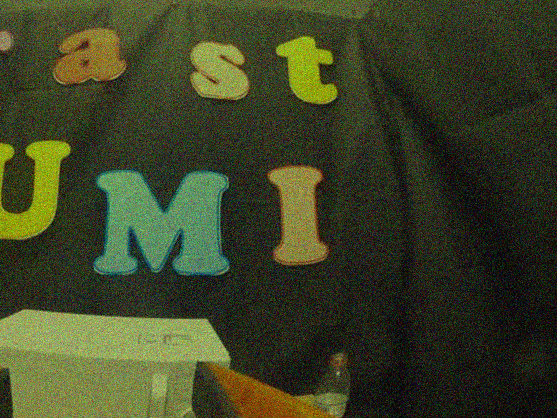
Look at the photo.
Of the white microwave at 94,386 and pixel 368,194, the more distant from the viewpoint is pixel 368,194.
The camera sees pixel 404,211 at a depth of 1086 millimetres.
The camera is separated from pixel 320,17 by 1306 millimetres.
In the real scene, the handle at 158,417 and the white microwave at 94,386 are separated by 102 millimetres, point to point.
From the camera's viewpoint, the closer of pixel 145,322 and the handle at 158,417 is the handle at 158,417.
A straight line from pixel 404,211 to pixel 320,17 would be 834 millimetres long.
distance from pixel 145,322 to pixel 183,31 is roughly 1017 millimetres
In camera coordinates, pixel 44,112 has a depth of 916 millimetres.
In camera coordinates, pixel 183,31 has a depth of 1131 millimetres.
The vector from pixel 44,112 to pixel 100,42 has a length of 335 millimetres.
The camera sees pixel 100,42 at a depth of 1030 millimetres.
